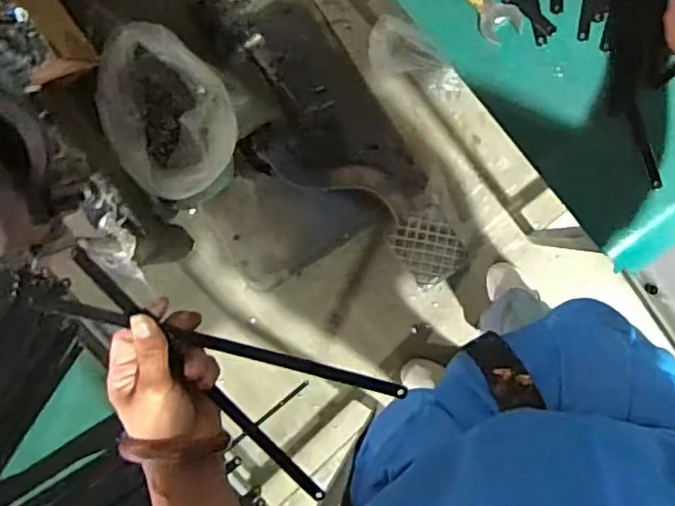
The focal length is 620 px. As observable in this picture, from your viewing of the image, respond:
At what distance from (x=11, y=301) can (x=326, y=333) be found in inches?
32.80

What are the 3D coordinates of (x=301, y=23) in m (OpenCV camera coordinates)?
(-0.078, -0.542, 1.480)

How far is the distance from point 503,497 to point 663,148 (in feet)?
1.43

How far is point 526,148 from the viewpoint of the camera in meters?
0.63

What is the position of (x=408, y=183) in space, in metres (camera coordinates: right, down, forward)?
(0.175, -0.169, 1.490)

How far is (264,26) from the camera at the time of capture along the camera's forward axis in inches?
56.78

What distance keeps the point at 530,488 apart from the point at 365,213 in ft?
3.86

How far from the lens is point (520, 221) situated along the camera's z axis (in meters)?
1.44

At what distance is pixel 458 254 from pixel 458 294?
16.5cm

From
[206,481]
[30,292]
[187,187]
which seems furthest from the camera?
[30,292]

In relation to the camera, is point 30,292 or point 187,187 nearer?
point 187,187

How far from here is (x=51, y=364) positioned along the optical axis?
83.4 centimetres

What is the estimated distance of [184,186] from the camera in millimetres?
588

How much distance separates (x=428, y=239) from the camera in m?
1.35

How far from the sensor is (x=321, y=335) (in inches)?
61.82

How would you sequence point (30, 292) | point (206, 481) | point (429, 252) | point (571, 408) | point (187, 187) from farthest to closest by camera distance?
point (429, 252), point (30, 292), point (187, 187), point (206, 481), point (571, 408)

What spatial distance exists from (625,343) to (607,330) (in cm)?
1.8

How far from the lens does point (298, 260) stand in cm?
152.1

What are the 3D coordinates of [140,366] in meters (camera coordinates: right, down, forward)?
(-0.148, 0.087, 0.503)

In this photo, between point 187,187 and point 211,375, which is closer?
point 211,375

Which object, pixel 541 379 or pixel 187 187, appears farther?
pixel 187 187

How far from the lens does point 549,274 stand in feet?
4.57

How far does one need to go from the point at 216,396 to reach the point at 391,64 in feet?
3.55
